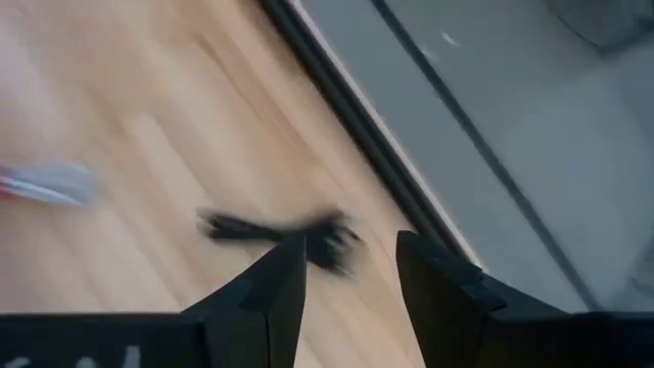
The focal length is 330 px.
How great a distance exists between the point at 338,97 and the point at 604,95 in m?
2.048

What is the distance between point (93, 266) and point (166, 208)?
2.27 inches

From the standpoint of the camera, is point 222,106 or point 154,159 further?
point 222,106

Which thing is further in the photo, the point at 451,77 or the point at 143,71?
the point at 451,77

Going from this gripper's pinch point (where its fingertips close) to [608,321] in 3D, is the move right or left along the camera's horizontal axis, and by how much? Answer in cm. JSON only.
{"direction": "right", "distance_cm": 2.1}

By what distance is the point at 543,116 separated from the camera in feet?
5.001

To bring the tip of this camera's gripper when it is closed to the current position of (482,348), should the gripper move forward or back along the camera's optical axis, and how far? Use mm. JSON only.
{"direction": "back", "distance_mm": 49}

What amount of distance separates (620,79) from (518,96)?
2.543ft

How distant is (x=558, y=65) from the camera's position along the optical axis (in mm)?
1649

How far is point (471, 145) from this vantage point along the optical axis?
133.1 centimetres

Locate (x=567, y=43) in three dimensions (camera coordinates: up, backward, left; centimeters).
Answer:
(74.7, -171.4, -126.7)

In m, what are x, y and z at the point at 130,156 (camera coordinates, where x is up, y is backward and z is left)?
(0.022, -0.243, 0.143)

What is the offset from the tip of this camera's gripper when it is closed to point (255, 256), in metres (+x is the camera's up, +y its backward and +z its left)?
(-0.034, -0.142, 0.063)

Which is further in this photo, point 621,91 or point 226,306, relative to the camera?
point 621,91

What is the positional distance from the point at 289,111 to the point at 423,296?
0.767 feet

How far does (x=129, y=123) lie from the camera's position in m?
0.249

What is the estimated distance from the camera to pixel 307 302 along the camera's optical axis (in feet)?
0.832

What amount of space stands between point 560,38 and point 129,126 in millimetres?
2129

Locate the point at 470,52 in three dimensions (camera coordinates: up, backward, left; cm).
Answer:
(59.9, -147.6, -65.1)

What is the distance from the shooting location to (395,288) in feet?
0.914

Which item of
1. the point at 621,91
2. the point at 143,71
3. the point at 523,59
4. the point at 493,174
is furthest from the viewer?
the point at 621,91

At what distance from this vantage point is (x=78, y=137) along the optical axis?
0.771ft

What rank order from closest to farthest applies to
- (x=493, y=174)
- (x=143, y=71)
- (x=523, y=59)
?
1. (x=143, y=71)
2. (x=493, y=174)
3. (x=523, y=59)

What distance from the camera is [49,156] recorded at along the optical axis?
0.227 meters

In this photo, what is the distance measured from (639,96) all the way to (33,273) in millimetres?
2510

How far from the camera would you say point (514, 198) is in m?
1.355

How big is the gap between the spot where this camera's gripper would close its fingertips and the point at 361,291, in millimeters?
174
